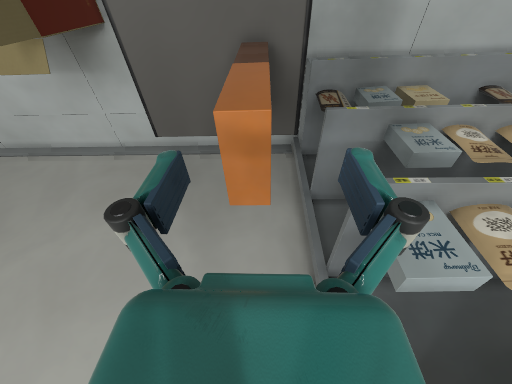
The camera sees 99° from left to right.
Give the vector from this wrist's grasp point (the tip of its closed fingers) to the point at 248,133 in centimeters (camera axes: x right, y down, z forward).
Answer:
(-1.2, -4.2, 8.2)

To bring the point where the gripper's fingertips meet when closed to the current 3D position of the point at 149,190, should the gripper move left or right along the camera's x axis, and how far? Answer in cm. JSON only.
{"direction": "left", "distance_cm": 5.5}

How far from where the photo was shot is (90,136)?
1.37m

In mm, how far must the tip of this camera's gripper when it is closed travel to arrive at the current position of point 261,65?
239

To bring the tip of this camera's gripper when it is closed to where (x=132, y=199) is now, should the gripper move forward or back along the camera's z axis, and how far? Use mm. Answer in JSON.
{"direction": "back", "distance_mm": 36}

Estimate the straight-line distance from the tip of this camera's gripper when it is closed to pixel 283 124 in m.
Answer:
0.47

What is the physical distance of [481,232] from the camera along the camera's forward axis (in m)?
0.44

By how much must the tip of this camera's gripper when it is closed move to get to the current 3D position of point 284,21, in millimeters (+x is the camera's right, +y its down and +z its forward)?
(51, -315, 288)

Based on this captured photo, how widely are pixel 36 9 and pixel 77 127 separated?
78.6 centimetres

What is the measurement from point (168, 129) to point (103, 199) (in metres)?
0.73

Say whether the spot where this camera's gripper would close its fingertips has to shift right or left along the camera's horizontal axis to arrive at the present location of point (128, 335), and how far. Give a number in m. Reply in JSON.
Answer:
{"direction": "left", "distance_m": 0.033}

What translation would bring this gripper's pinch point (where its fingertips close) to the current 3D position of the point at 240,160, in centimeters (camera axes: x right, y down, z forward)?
(-2.1, -1.8, 10.5)

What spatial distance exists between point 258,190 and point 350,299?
0.22m

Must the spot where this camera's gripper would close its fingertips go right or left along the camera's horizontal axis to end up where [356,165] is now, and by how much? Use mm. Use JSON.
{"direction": "right", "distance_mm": 48}

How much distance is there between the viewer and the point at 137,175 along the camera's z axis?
1201 millimetres

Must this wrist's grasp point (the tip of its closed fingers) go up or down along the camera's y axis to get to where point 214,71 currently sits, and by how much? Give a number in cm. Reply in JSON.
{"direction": "up", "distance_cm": 25.4}

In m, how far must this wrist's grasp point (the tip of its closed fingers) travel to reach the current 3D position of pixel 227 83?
0.17

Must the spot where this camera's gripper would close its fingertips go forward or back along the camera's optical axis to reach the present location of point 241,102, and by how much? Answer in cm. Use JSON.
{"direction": "forward", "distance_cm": 8.0}

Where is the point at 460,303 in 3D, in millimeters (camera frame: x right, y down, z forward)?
(616, 336, 654)

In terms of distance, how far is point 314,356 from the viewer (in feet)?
0.15
